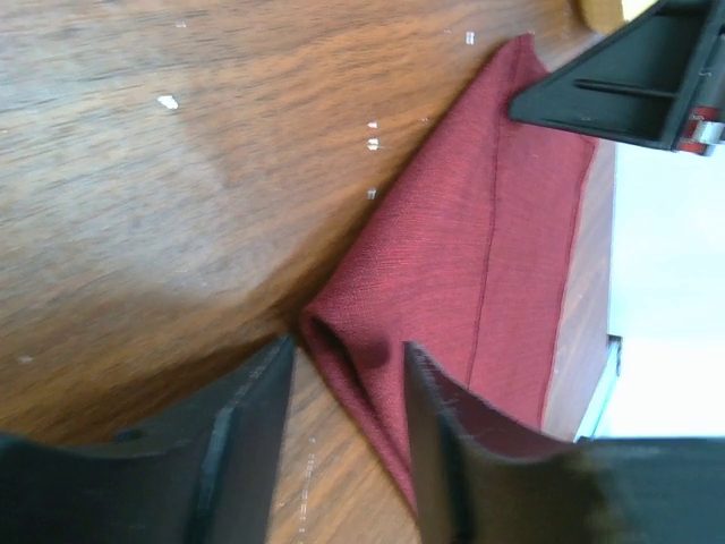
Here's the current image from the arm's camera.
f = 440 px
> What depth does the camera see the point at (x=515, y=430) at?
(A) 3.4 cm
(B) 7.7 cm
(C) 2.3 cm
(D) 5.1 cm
B
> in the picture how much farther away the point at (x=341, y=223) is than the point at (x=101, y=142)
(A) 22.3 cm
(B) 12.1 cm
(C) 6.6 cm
C
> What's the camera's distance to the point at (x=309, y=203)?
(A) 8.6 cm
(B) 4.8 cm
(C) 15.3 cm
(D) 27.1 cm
C
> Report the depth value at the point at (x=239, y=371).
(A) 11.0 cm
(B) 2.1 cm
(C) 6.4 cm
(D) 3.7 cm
A
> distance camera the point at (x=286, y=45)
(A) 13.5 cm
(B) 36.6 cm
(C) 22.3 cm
A
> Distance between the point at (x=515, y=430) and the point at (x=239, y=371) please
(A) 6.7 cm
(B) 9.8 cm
A
